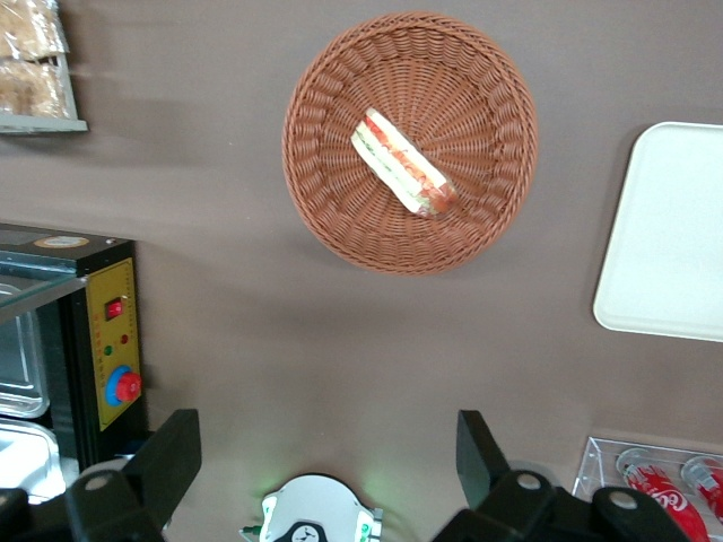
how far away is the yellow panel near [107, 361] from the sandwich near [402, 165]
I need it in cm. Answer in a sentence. The straight-line distance between the sandwich near [402, 165] and the yellow panel near [107, 361] is 48.2 centimeters.
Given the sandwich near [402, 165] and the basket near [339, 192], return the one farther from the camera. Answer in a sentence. Checking the sandwich near [402, 165] against the basket near [339, 192], the farther from the camera turns out to be the basket.
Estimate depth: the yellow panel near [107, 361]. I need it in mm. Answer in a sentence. From where the picture was taken, the yellow panel near [107, 361] is about 604 millimeters away.
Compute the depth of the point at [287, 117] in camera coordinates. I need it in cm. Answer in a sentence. Measured from the camera, the point at [287, 117] is 50.3 centimeters away.
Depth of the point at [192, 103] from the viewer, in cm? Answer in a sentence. The z-distance from the camera to the point at [192, 103] is 56.9 centimeters.
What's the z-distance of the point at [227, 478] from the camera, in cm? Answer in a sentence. The point at [227, 478] appears at a camera distance of 74.6 centimeters.
